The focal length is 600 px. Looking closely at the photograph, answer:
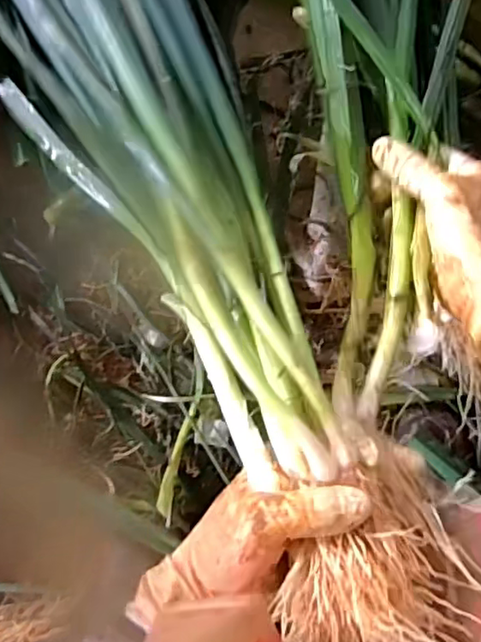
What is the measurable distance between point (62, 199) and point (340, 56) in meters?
0.240

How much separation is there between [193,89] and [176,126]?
36 millimetres

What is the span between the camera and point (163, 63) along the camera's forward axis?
364 mm

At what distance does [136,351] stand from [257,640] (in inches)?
10.13

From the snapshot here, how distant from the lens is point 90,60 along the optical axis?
0.372 metres

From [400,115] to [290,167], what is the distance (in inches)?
4.10

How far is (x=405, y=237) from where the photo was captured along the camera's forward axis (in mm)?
374

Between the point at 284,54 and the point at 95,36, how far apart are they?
0.535 feet

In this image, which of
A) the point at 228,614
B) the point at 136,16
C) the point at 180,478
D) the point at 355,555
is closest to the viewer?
the point at 228,614

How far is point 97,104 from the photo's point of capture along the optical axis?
377mm

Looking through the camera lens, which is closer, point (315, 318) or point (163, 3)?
point (163, 3)

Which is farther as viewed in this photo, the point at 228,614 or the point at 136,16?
the point at 136,16

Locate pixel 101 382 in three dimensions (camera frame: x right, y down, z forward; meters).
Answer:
(-0.109, 0.046, 0.494)

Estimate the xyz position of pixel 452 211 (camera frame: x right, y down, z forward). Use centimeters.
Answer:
(12.4, -6.5, 34.0)

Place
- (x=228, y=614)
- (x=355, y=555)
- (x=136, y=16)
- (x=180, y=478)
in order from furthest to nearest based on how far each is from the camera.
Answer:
(x=180, y=478) > (x=136, y=16) > (x=355, y=555) > (x=228, y=614)

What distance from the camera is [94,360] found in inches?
19.41

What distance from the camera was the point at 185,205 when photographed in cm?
33.9

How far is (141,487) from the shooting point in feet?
1.616

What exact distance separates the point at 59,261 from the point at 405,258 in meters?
0.272

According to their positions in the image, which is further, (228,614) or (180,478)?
(180,478)

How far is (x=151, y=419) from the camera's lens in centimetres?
49.0

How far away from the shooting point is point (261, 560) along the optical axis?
0.311 meters

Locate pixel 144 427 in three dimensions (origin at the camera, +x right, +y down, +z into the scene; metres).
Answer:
(-0.075, 0.082, 0.491)
